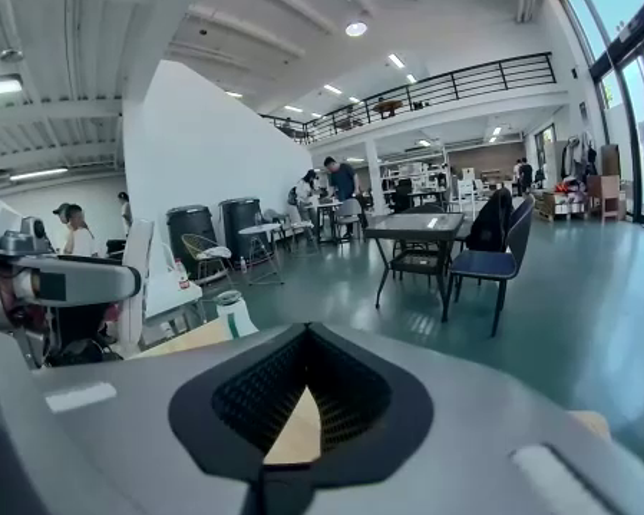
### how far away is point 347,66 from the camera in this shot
~5.2 metres.

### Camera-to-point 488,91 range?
~3.5 metres.

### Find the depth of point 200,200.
~2.8 metres.

